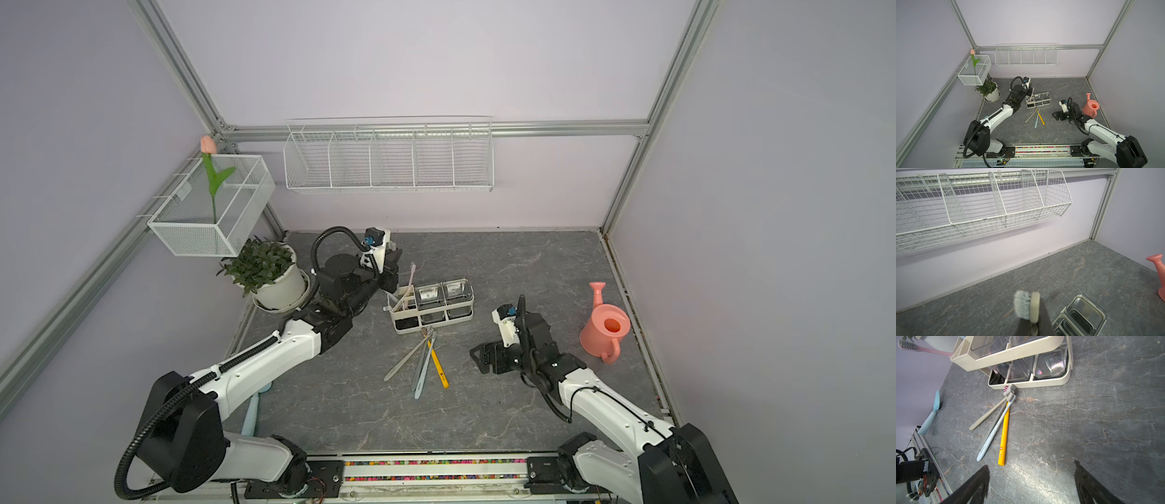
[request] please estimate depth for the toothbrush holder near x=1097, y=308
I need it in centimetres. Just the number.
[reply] 24.6
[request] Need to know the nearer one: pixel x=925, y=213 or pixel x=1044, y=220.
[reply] pixel x=925, y=213
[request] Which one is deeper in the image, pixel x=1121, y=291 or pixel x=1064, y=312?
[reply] pixel x=1121, y=291
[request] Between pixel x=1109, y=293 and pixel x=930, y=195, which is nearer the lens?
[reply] pixel x=930, y=195
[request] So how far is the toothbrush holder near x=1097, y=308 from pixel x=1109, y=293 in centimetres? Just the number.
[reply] 19.1
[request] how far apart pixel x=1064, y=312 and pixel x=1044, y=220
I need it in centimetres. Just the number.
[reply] 39.1
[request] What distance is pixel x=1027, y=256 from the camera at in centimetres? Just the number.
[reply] 55.4
